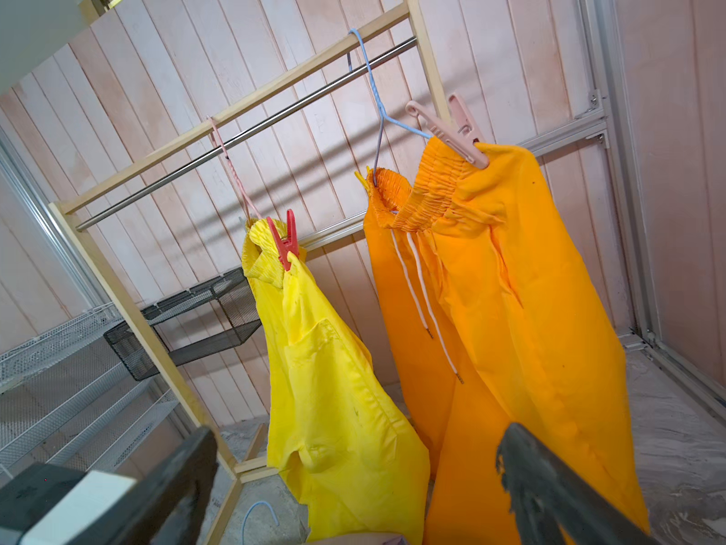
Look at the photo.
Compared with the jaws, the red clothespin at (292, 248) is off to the left.
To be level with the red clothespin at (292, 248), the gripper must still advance 20.3 cm.
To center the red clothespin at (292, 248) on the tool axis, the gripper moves 6.7 cm left and 2.5 cm down.
